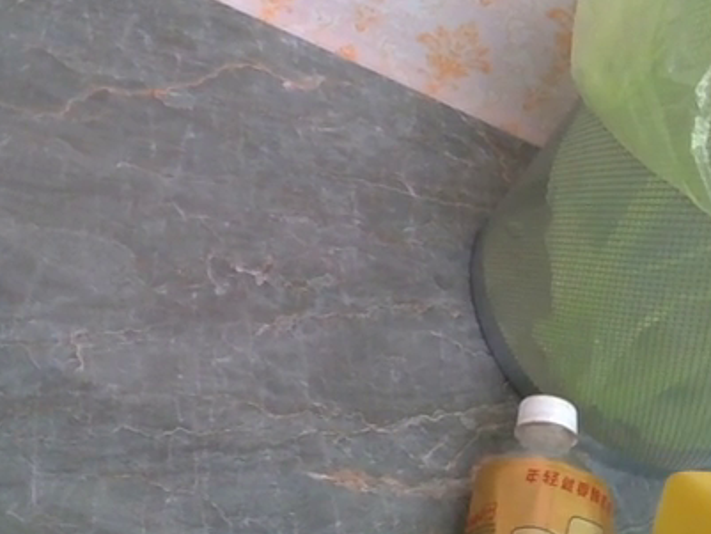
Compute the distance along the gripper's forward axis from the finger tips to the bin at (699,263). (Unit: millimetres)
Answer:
approximately 216 mm
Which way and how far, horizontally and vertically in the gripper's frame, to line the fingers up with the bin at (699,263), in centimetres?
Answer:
18 cm to the right, then 7 cm down
